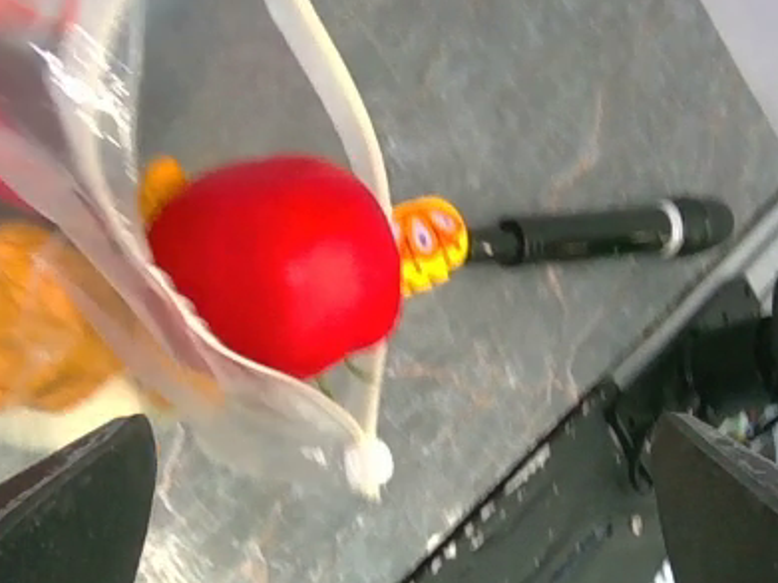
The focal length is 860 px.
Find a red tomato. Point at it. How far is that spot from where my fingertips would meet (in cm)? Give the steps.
Where the fingertips would meet: pixel (402, 429), depth ≈ 14.9 cm
Red tomato: pixel (273, 233), depth ≈ 24.0 cm
Forward = object depth - fingertip depth = 24.0 - 14.9 = 9.1 cm
Right of the fingertips ≈ -3.7 cm
Down from the fingertips ≈ -4.3 cm
Distance = sqrt(forward^2 + right^2 + down^2) = sqrt(9.1^2 + (-3.7)^2 + (-4.3)^2) = 10.7 cm
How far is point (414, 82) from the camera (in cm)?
52.2
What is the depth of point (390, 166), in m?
0.494
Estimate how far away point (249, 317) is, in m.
0.242
